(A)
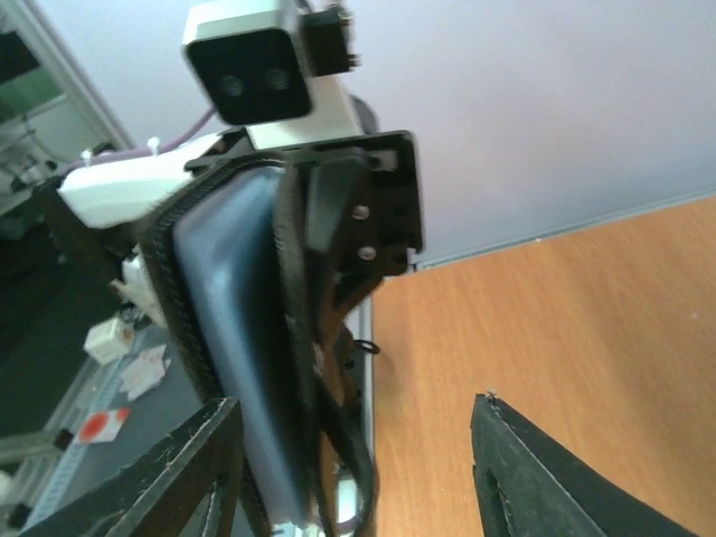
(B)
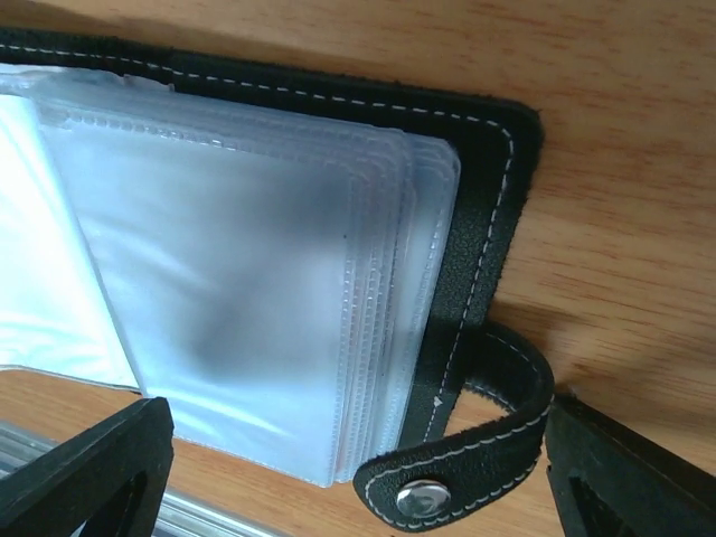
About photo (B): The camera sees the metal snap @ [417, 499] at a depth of 74 mm.
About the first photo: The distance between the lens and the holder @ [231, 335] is 92 mm.
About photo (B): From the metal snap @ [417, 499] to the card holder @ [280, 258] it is 47 mm.
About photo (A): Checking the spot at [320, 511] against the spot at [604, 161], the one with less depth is the spot at [320, 511].
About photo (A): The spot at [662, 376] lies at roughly 465 mm from the camera.
